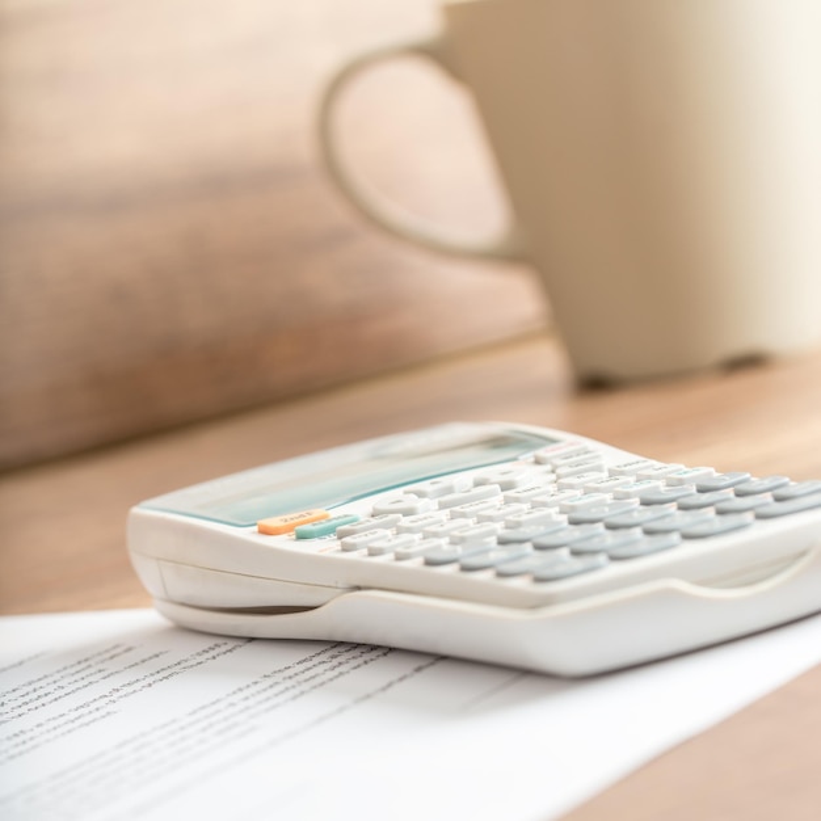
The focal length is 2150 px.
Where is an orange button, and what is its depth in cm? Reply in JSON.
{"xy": [289, 522], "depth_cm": 35.5}
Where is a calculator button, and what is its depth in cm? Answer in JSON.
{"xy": [647, 546], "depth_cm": 30.5}
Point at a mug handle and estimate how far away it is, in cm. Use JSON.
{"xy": [390, 209], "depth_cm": 58.5}
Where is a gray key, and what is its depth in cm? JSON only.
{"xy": [495, 556], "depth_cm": 31.2}
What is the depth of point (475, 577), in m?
0.31
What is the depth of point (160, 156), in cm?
62.6
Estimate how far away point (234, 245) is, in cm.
63.9
